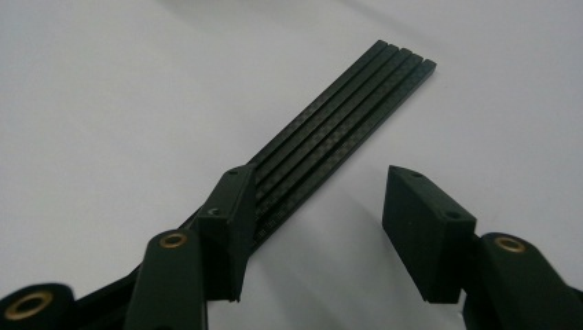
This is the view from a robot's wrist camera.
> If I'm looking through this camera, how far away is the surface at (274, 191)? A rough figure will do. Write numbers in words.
Twelve centimetres.
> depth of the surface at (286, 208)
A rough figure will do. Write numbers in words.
Twelve centimetres.
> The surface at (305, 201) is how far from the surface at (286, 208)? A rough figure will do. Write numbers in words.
One centimetre.
